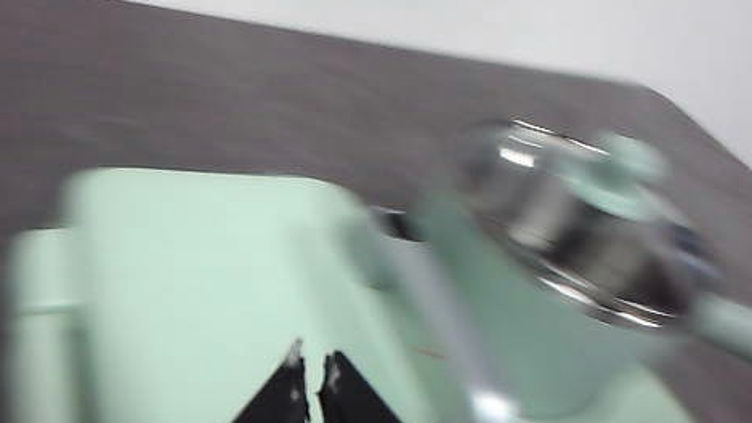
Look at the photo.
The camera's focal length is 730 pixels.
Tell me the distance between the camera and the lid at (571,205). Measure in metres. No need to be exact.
approx. 0.38 m
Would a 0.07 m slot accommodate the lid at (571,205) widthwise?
no
